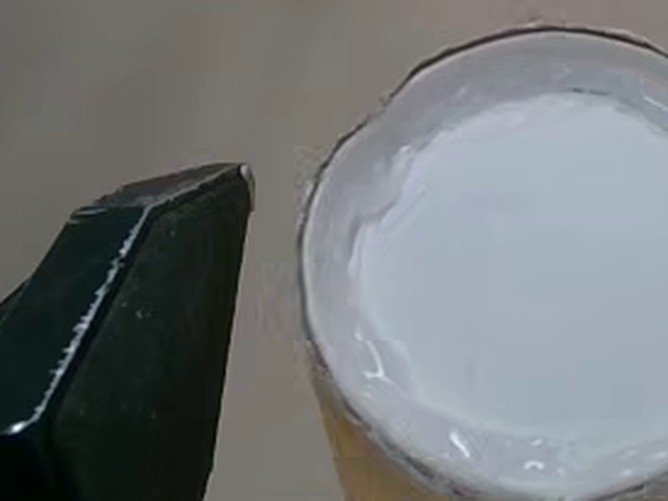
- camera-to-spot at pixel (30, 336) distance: 3 inches
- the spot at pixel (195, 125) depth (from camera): 8 inches
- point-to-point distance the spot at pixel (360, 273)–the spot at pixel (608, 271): 1 inch
